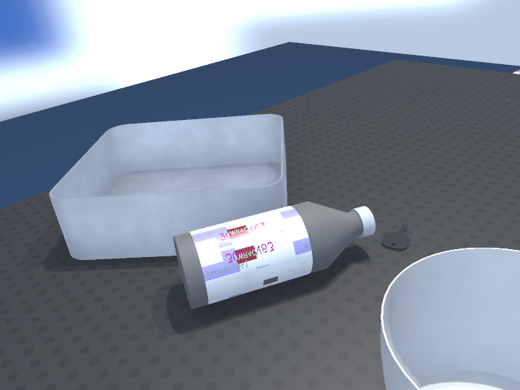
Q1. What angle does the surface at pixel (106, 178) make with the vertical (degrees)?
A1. 0

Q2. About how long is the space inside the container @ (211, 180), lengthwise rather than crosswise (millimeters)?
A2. 246

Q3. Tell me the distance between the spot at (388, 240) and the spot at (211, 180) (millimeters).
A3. 271

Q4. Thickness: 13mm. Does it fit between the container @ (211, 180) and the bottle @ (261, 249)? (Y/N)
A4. N.

